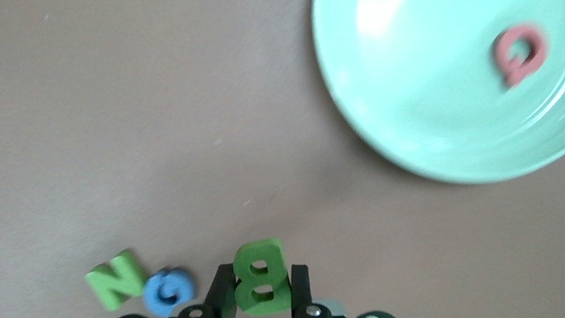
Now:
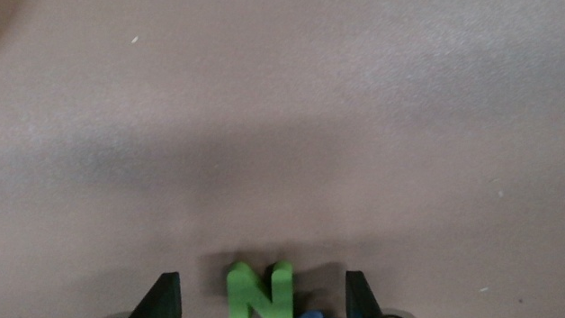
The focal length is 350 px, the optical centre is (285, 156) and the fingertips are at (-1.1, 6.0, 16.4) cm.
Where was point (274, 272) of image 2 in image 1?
[112, 261]
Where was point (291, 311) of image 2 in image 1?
[138, 279]
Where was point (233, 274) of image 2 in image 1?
[89, 274]
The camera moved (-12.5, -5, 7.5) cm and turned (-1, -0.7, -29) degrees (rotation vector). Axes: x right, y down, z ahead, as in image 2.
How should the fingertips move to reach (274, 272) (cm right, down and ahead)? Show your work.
In image 1: (112, 261)
Lens distortion: small
Without the rotation = (112, 261) rotated by (1, 0.7, 29) degrees = (90, 159)
Parallax in x = 90 − 274 = -184 px
Pixels from centre = 90 − 285 = -195 px
Depth = (focal length × move right − pixels from centre × move ahead) ÷ parallax = (350 × (-12.5) − (-195) × 7.5) ÷ (-184) = (-4375 − (-1462.5)) ÷ (-184) = -2912.5 ÷ (-184) = 15.8 cm
Right of the camera = (x − centre x) × depth ÷ focal length = (274 − 285) × 15.8 ÷ 350 = -0.5 cm
Down from the camera = (y − centre y) × depth ÷ focal length = (272 − 156) × 15.8 ÷ 350 = 5.2 cm
From the fingertips = (right, down, depth) − fingertips = (-0.5, 5.2, 15.8) − (-1.1, 6.0, 16.4) = (0.6, -0.8, -0.6) cm
If I closed now, would that point be between the fingertips? yes
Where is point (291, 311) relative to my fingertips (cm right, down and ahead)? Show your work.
In image 1: (138, 279)
Lens distortion: small
Without the rotation = (138, 279) rotated by (1, 0.7, 29) degrees = (104, 187)
Parallax in x = 104 − 291 = -187 px
Pixels from centre = 104 − 285 = -181 px
Depth = (focal length × move right − pixels from centre × move ahead) ÷ parallax = (350 × (-12.5) − (-181) × 7.5) ÷ (-187) = (-4375 − (-1357.5)) ÷ (-187) = -3017.5 ÷ (-187) = 16.1 cm
Right of the camera = (x − centre x) × depth ÷ focal length = (291 − 285) × 16.1 ÷ 350 = 0.3 cm
Down from the camera = (y − centre y) × depth ÷ focal length = (311 − 156) × 16.1 ÷ 350 = 7.1 cm
From the fingertips = (right, down, depth) − fingertips = (0.3, 7.1, 16.1) − (-1.1, 6.0, 16.4) = (1.4, 1.1, -0.3) cm
If I closed now, would that point be between the fingertips? maybe
